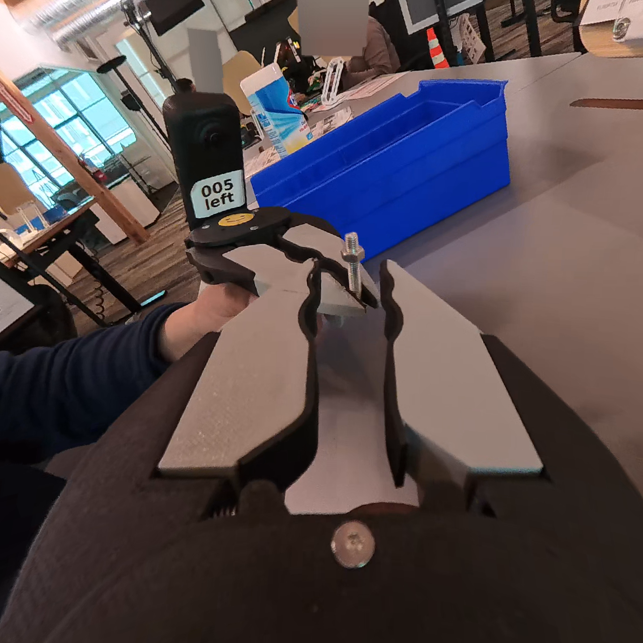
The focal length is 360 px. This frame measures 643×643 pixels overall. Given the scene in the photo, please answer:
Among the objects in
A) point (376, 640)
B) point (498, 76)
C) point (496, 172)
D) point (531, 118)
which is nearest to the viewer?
point (376, 640)

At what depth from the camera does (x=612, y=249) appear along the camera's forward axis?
240 mm

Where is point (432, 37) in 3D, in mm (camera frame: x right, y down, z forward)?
(949, -2394, 2768)

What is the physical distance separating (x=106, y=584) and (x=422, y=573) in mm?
41

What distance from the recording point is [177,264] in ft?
11.567

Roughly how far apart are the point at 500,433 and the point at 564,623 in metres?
0.029

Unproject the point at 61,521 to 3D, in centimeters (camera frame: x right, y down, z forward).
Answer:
(-3.9, 3.0, 6.2)

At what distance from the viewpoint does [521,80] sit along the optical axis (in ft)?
1.909

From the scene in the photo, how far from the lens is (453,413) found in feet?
0.238

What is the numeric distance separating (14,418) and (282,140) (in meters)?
0.601

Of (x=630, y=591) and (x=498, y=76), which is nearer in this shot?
(x=630, y=591)

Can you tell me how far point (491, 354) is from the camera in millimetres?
85

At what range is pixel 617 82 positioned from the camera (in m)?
0.412

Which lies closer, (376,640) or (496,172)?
(376,640)

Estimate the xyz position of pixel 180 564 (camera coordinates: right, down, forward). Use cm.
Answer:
(-1.8, 3.1, 5.2)

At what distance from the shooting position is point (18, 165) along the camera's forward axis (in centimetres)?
508.2

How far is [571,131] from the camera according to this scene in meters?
0.383

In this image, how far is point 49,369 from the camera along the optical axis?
394 millimetres

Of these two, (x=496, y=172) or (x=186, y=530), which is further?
(x=496, y=172)

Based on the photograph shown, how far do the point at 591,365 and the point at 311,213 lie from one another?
0.258 meters

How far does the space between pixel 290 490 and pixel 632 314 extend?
9.34 inches

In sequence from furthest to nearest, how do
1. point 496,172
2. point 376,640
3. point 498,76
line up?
point 498,76, point 496,172, point 376,640
